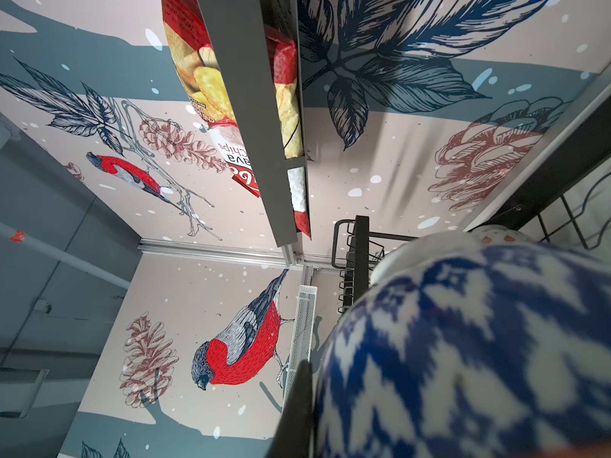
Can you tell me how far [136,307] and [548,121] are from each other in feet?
3.58

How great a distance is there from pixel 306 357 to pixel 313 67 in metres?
0.66

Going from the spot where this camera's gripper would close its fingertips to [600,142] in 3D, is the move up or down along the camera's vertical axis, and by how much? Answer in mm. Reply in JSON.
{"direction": "up", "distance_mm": 124}

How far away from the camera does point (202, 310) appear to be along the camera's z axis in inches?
33.31

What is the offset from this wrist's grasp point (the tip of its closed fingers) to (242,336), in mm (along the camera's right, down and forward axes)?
(-194, 258, 713)

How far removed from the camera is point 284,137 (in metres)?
0.25

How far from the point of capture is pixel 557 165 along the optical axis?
24.9cm

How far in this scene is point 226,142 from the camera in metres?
0.34

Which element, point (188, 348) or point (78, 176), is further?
point (188, 348)

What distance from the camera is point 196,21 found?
23.8 cm

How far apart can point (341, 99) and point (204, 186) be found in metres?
0.40

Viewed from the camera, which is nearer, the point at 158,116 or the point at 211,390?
the point at 158,116

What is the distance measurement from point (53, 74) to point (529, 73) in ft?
2.31

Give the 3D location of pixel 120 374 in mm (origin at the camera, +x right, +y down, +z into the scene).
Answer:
(-530, 392, 783)

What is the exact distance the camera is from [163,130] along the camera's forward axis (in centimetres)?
50.5

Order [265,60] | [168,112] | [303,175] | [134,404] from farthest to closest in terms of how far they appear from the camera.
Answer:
[134,404], [168,112], [303,175], [265,60]

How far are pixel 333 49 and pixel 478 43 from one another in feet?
0.57

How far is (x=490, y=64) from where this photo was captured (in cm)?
30.6

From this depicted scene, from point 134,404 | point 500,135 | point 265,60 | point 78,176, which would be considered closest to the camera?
point 265,60

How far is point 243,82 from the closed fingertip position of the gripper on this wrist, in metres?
0.19

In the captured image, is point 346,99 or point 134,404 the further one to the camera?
point 134,404

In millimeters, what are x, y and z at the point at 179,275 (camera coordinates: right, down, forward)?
(-421, 147, 898)

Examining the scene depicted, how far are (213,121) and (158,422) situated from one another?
0.79 m

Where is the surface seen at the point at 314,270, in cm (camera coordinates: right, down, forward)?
(3.4, 13.2, 87.3)

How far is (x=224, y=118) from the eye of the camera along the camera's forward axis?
0.30m

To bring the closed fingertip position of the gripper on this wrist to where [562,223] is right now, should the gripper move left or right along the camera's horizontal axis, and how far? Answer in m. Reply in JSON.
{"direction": "right", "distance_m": 0.284}

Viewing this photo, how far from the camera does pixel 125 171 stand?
25.03 inches
